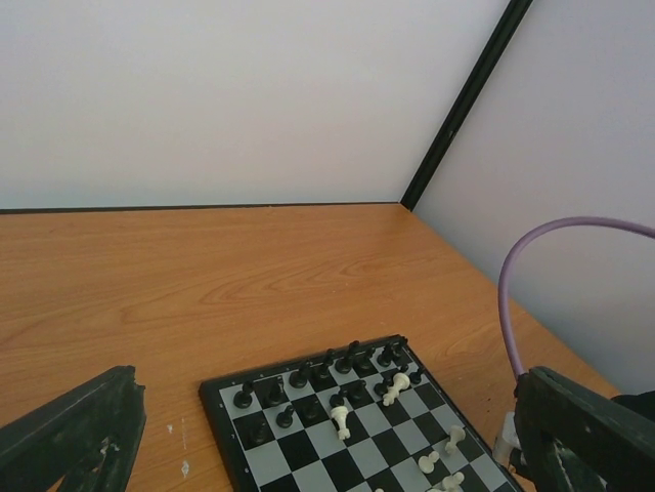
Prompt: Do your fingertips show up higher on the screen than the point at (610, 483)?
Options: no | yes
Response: yes

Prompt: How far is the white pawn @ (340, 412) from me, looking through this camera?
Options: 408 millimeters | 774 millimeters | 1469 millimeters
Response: 408 millimeters

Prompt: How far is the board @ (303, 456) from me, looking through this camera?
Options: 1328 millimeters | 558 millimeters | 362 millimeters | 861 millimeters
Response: 362 millimeters

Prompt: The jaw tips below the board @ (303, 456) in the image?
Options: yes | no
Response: no

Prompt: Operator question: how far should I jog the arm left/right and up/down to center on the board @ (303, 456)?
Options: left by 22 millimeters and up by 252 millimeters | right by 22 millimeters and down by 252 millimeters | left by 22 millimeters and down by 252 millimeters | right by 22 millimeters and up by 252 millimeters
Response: left by 22 millimeters and down by 252 millimeters

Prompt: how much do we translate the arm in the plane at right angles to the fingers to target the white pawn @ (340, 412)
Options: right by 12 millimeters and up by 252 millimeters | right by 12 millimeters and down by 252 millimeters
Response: right by 12 millimeters and down by 252 millimeters

